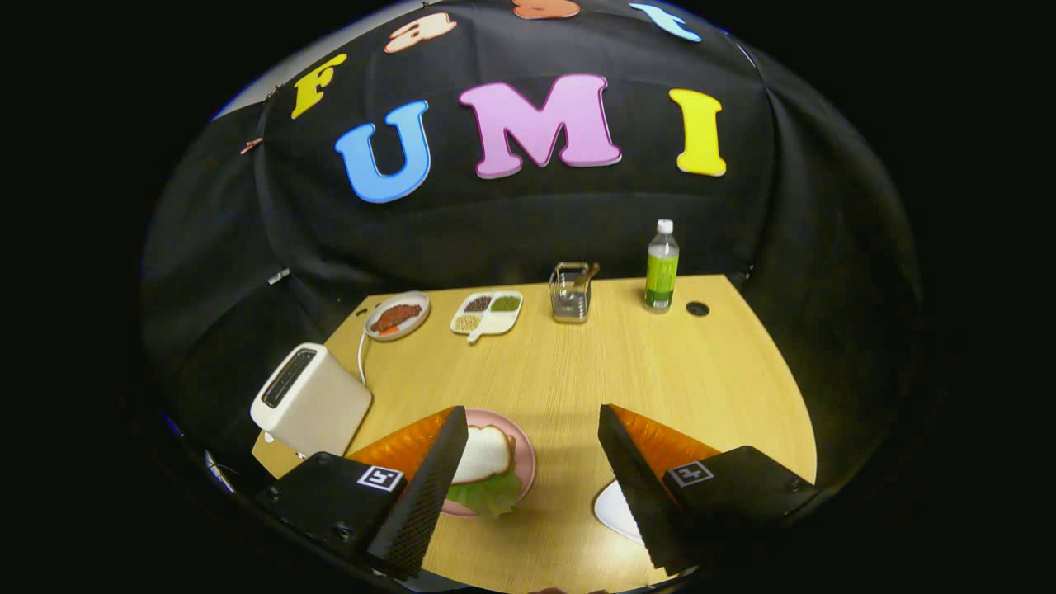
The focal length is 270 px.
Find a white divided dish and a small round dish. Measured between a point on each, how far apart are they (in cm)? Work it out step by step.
White divided dish: at (487, 313), depth ≈ 61.1 cm
Small round dish: at (397, 316), depth ≈ 66.3 cm
Gap across the image ≈ 26.3 cm
Depth gap = 66.3 - 61.1 = 5.2 cm
Distance = sqrt(gap across the image^2 + depth gap^2) = sqrt(26.3^2 + 5.2^2) = 26.8 cm
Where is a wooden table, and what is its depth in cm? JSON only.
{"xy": [577, 371], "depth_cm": 44.4}
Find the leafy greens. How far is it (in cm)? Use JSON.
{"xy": [487, 493], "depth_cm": 26.3}
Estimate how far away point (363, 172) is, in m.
0.568
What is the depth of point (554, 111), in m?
0.456
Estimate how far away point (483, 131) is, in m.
0.499
